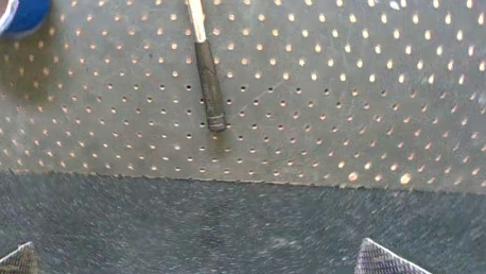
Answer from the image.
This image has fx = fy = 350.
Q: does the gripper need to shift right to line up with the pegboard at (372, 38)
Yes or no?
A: Yes
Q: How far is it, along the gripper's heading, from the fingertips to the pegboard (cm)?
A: 22.8
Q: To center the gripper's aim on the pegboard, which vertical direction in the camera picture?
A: up
